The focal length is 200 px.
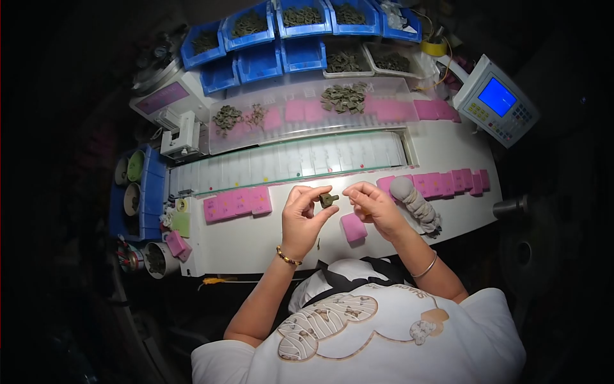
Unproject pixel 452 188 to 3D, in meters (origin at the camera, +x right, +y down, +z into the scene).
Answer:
(0.464, -0.012, 0.515)

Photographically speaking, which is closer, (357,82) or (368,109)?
(357,82)

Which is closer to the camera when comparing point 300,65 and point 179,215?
point 300,65

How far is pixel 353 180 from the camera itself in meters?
0.564

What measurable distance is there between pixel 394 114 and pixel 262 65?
1.536 ft

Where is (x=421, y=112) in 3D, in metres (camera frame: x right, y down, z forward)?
(0.416, -0.297, 0.595)

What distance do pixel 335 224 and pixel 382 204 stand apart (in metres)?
0.240

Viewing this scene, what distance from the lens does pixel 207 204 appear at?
549 millimetres

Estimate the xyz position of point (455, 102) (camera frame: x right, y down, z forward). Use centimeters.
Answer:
(40.1, -24.8, 38.4)

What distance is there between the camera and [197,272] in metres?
0.510

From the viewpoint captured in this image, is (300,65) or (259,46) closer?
(300,65)

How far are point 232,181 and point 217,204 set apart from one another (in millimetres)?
85

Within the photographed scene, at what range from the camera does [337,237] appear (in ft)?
1.781

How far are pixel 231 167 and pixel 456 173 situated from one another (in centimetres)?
74.9

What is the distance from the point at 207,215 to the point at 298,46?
62.6cm

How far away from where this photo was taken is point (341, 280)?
0.348 m

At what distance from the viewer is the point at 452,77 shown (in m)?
0.550

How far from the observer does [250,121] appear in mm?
502

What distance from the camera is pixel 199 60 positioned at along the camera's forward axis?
35.7 cm

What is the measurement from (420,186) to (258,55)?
2.286ft

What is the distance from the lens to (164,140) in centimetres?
51.3
